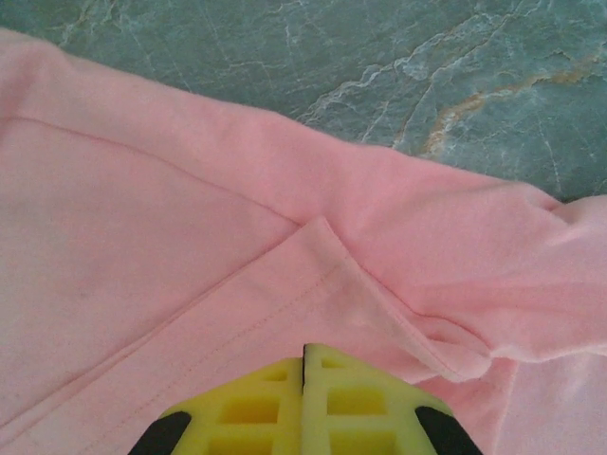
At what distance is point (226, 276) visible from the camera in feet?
0.457

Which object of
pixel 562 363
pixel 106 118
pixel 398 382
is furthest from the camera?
pixel 562 363

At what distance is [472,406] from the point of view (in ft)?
0.452

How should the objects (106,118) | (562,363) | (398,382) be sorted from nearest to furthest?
(398,382) < (106,118) < (562,363)

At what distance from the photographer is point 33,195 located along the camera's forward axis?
0.133 metres

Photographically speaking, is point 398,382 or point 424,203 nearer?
point 398,382

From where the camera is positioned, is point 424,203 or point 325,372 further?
point 424,203

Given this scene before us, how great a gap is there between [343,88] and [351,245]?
60 mm

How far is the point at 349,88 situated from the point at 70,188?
10.9cm

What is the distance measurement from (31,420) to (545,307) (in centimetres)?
19.1

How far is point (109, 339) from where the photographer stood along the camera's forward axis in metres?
0.137

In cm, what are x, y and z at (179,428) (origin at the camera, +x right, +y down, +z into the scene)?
(-1.9, 3.3, 6.0)

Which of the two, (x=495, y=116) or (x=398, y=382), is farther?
(x=495, y=116)

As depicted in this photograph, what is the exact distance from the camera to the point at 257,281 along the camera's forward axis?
138mm

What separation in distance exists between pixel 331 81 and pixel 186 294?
9.7 cm

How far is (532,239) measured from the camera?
5.18 inches

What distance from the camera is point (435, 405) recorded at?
64 mm

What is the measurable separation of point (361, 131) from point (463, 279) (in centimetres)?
6.7

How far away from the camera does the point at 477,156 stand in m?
0.148

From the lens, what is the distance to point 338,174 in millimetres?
141

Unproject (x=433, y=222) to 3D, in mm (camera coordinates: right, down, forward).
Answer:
(51, -2, 140)

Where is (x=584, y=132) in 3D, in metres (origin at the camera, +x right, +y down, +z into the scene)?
(0.117, -0.039, 0.151)

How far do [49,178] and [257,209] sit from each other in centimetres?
7.5
